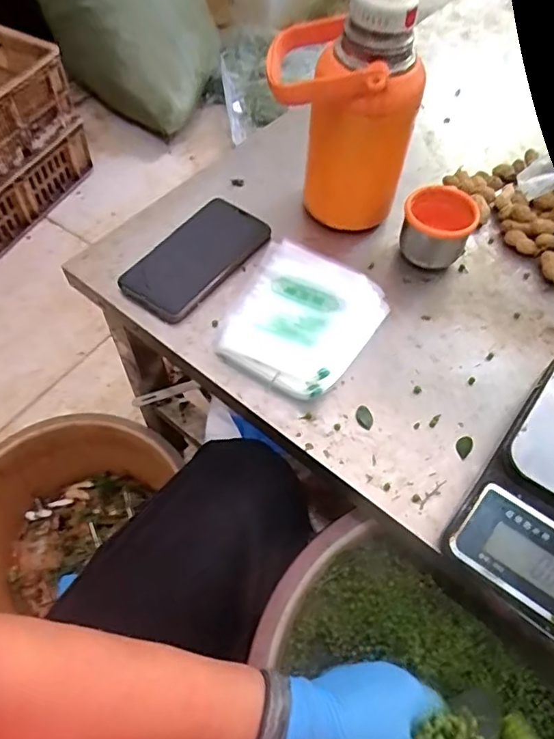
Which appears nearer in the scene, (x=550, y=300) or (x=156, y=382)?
(x=550, y=300)

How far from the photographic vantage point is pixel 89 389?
104.4cm

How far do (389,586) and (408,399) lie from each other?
169mm

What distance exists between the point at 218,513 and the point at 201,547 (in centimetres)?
3.0

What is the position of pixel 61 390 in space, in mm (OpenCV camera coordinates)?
(-408, 42, 1047)

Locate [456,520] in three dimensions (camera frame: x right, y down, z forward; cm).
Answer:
(13.2, 11.1, 39.2)

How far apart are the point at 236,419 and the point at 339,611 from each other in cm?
25.8

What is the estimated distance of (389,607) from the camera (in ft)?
1.55

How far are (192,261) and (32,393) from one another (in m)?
0.60

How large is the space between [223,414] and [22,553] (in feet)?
1.45

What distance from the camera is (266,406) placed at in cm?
47.0

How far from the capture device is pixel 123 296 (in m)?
0.54

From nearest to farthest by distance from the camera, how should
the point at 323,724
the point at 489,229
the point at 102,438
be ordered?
1. the point at 323,724
2. the point at 489,229
3. the point at 102,438

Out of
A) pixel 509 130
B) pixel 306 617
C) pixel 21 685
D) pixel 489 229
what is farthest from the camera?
pixel 509 130

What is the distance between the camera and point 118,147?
152.4 cm

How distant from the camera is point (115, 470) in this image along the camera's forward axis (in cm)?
91.0

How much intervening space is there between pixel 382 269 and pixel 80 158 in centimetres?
108.5

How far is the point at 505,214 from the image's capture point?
62.0cm

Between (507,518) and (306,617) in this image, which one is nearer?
(507,518)

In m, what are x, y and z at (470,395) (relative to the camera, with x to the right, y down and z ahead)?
(0.173, 0.024, 0.486)

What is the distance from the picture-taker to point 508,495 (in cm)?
39.0

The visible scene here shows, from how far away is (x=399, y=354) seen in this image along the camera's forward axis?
20.06 inches

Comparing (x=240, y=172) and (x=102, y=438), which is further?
(x=102, y=438)
